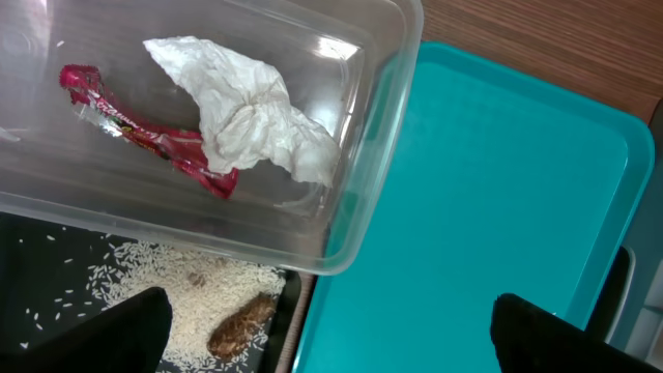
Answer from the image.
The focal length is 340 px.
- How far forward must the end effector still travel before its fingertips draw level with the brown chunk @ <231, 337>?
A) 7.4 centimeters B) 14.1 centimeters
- B
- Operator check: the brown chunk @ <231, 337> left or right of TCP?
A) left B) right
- A
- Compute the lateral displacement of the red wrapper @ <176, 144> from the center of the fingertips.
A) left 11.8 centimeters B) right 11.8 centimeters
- A
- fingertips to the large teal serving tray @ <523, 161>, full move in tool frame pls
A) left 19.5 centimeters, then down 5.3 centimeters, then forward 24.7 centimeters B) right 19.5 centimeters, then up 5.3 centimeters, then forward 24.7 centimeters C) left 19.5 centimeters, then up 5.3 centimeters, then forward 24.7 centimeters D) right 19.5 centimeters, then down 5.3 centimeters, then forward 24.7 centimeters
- D
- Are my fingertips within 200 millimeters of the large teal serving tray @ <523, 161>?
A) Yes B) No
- B
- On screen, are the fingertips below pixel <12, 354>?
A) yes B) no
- B
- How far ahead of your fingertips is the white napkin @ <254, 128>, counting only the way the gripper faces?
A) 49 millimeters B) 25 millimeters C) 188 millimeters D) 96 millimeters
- C
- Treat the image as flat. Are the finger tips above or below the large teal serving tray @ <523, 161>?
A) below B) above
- A
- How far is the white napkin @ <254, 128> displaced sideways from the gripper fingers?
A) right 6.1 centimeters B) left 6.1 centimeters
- B
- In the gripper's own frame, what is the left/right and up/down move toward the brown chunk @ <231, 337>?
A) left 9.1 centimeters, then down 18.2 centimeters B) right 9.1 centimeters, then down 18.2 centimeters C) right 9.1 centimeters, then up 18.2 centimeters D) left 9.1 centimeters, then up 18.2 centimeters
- A
